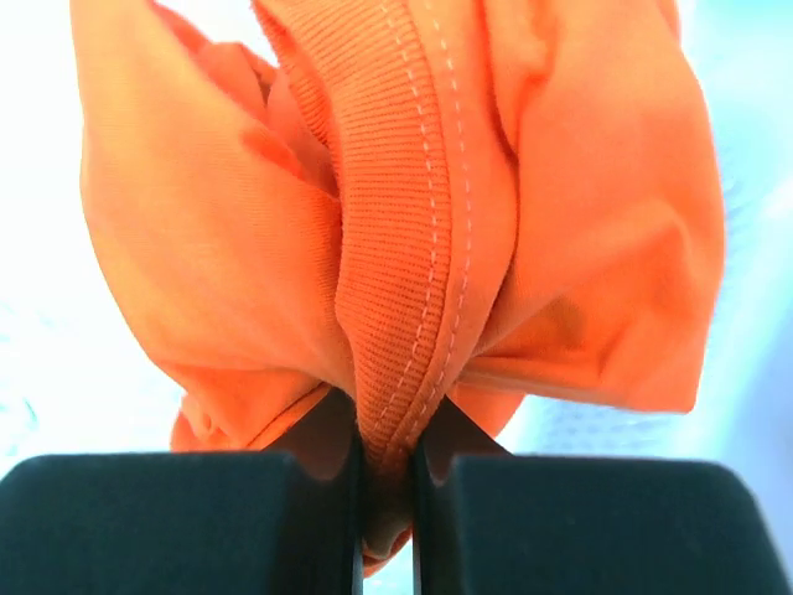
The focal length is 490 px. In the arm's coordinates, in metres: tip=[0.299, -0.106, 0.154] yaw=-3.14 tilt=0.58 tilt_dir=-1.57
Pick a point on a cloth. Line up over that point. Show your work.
Cloth: pixel (411, 265)
Going straight down, the gripper lands at: (395, 257)
Offset right in the image ≈ 0.004 m
Offset up in the image ≈ 0.044 m
Image right, in the arm's axes = (cos(yaw), sin(yaw)) = (cos(-3.14), sin(-3.14)) = (-1.000, -0.002)
Image up, in the arm's axes = (-sin(yaw), cos(yaw)) = (0.002, -1.000)
Move = offset right × image right + offset up × image up = 0.004 × (-1.000, -0.002) + 0.044 × (0.002, -1.000) = (-0.004, -0.044) m
Target = tip + move = (0.299, -0.106) + (-0.004, -0.044) = (0.295, -0.150) m
Distance to move = √((-0.004)² + (-0.044)²) = 0.044 m
Lined up already (within 0.02 m)? 0.044 ≥ 0.02, so no
